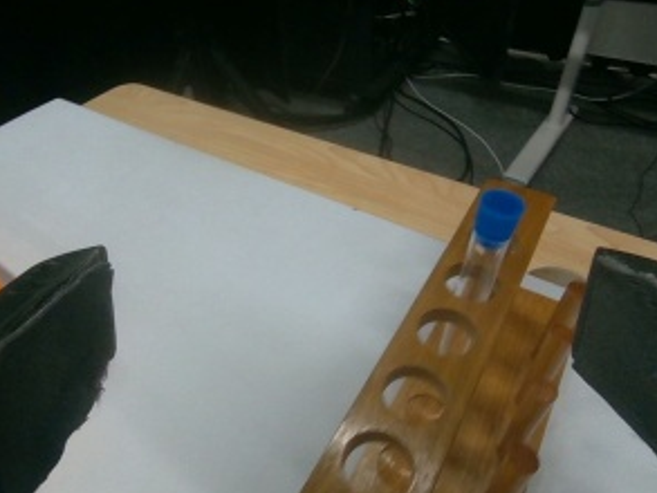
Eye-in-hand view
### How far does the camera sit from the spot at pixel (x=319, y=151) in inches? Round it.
~19 inches.

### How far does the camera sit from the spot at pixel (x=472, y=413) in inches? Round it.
~10 inches.

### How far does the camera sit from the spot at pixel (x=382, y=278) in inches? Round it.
~13 inches.

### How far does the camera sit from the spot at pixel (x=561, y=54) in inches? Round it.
~76 inches.

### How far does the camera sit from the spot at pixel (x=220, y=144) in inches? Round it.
~19 inches.

